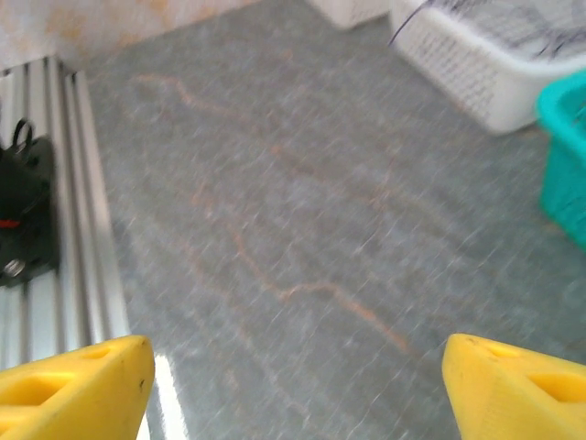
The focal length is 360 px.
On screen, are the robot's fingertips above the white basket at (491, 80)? No
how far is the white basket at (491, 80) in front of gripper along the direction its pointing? 25.6 cm
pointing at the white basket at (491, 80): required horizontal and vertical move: Right by 16.6 cm; up by 4.5 cm
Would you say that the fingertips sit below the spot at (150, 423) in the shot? No
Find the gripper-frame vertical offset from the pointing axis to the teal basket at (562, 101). Up by 3.8 cm
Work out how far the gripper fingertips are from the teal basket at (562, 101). 26.1 cm
